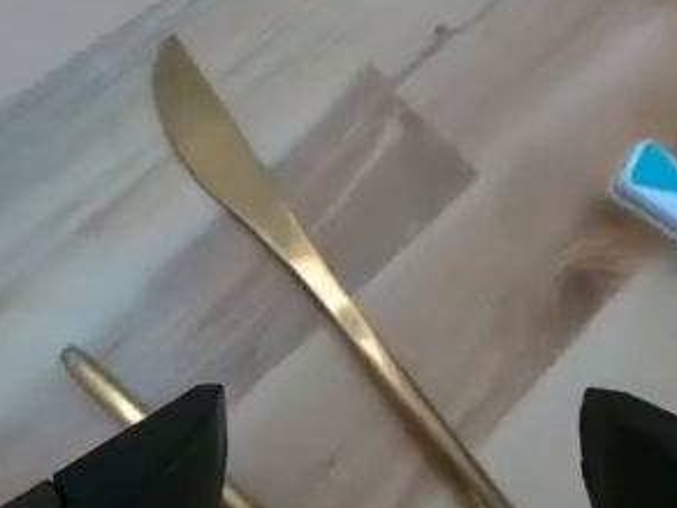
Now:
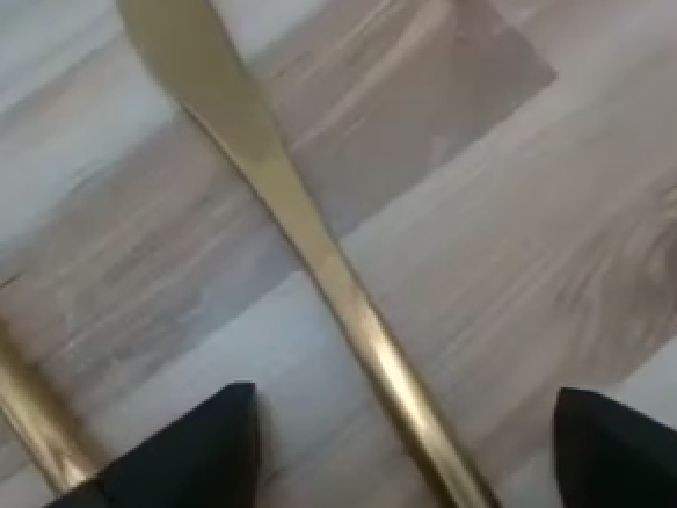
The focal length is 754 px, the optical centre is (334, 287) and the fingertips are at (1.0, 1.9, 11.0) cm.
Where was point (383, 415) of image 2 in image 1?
[394, 413]
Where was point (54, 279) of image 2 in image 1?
[152, 340]
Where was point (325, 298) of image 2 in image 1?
[347, 338]
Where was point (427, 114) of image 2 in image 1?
[397, 205]
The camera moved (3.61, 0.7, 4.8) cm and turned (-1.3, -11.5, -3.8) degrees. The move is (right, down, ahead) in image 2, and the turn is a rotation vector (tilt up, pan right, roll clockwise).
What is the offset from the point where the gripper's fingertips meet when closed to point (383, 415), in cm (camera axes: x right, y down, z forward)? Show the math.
In image 1: (394, 413)
Lens distortion: small
With the camera's turn undone = (394, 413) rotated by (1.3, 11.5, 3.8) degrees = (542, 409)
Parallax in x = 542 - 383 = 159 px
Pixels from centre = 542 - 334 = 208 px
Depth = (focal length * move right - pixels from centre * move ahead) / parallax = (754 * 3.61 - 208 * 4.8) / 159 = (2721.94 - 998.4) / 159 = 1723.54 / 159 = 10.8 cm
Right of the camera = (x - centre x) * depth / focal length = (383 - 334) * 10.8 / 754 = 0.7 cm
Down from the camera = (y - centre y) * depth / focal length = (415 - 287) * 10.8 / 754 = 1.8 cm
Offset = (right, down, depth) - fingertips = (0.7, 1.8, 10.8) - (1.0, 1.9, 11.0) = (-0.3, -0.1, -0.2) cm
If I closed now, would that point be between the fingertips? yes
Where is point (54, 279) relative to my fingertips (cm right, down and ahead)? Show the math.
In image 1: (152, 340)
Lens distortion: small
With the camera's turn undone = (152, 340) rotated by (1.3, 11.5, 3.8) degrees = (304, 315)
Parallax in x = 304 - 54 = 250 px
Pixels from centre = 304 - 334 = -30 px
Depth = (focal length * move right - pixels from centre * move ahead) / parallax = (754 * 3.61 - (-30) * 4.8) / 250 = (2721.94 - (-144)) / 250 = 2865.94 / 250 = 11.5 cm
Right of the camera = (x - centre x) * depth / focal length = (54 - 334) * 11.5 / 754 = -4.3 cm
Down from the camera = (y - centre y) * depth / focal length = (279 - 287) * 11.5 / 754 = -0.1 cm
Offset = (right, down, depth) - fingertips = (-4.3, -0.1, 11.5) - (1.0, 1.9, 11.0) = (-5.3, -2.0, 0.5) cm
If I closed now, would that point be between the fingertips? no
